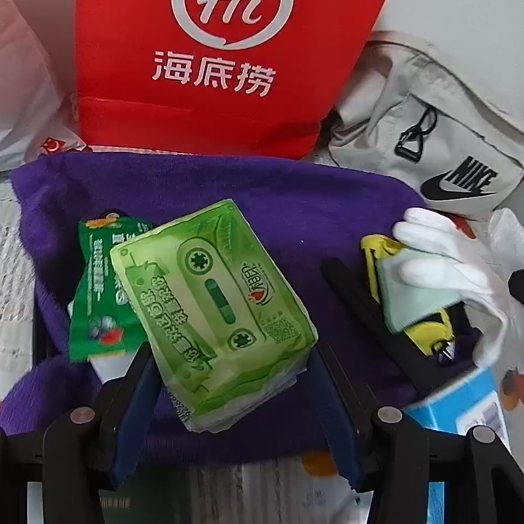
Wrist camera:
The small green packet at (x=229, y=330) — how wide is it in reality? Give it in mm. 52 millimetres
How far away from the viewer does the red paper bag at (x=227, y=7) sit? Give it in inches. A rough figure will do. 7 inches
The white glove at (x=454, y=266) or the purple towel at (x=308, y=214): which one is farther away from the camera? the purple towel
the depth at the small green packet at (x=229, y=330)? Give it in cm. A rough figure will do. 11 centimetres
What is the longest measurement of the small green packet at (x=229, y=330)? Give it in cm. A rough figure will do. 7 centimetres
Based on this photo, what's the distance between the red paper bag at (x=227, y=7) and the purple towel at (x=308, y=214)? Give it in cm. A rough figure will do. 19 centimetres
